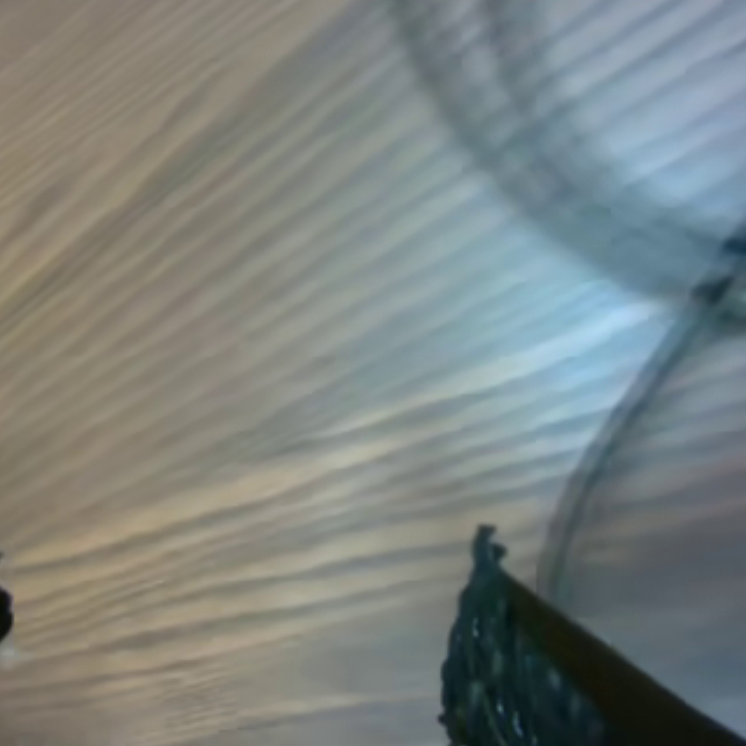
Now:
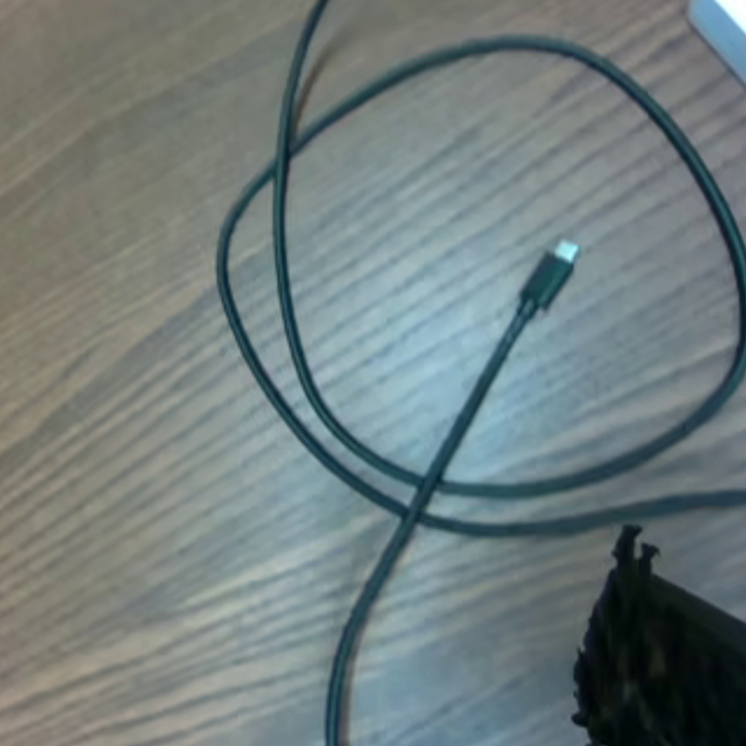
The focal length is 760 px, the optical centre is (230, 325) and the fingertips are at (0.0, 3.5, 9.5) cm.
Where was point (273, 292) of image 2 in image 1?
out of view
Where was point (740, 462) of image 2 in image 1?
out of view
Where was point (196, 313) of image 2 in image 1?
[359, 15]
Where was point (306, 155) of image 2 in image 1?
out of view
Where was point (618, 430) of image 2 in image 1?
out of view
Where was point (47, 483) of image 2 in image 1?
[148, 266]
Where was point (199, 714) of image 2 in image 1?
[344, 582]
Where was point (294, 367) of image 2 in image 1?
[505, 85]
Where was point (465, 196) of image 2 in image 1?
out of view
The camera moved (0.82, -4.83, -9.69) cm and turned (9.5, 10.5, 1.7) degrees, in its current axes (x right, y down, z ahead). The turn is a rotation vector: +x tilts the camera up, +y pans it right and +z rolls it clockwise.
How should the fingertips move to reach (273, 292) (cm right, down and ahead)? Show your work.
Match in image 1: out of view, so can't triangulate
Estimated depth ~ 32.9 cm
Right of the camera = (x - centre x) * depth / focal length = (273 - 230) * 32.9 / 760 = 1.9 cm
Down from the camera = (y - centre y) * depth / focal length = (292 - 325) * 32.9 / 760 = -1.4 cm
From the fingertips = (right, down, depth) - fingertips = (1.9, -1.4, 32.9) - (0.0, 3.5, 9.5) = (1.9, -4.9, 23.4) cm
Between the fingers? no
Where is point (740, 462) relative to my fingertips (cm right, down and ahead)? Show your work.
Match in image 1: out of view, so can't triangulate
Estimated depth ~ 26.2 cm
Right of the camera ~ 17.8 cm
Down from the camera ~ 4.8 cm
From the fingertips = (right, down, depth) - fingertips = (17.8, 4.8, 26.2) - (0.0, 3.5, 9.5) = (17.8, 1.3, 16.7) cm
Between the fingers? no
